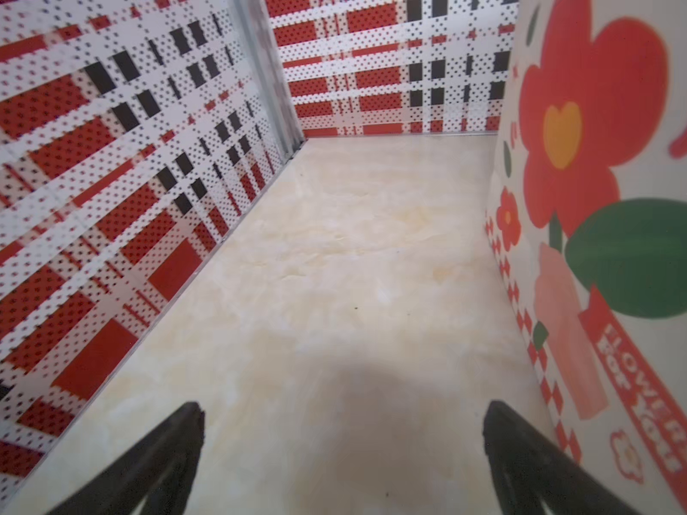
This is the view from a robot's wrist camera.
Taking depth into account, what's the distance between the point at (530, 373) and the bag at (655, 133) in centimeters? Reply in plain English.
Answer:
My estimate is 14.7 cm.
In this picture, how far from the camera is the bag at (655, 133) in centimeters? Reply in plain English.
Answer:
I'd say 8.4 cm.
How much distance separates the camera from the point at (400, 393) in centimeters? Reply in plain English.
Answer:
19.3 cm from the camera.
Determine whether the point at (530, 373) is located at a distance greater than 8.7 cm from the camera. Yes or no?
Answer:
yes
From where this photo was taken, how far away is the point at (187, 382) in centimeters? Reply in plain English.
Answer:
It's about 23.1 cm away.
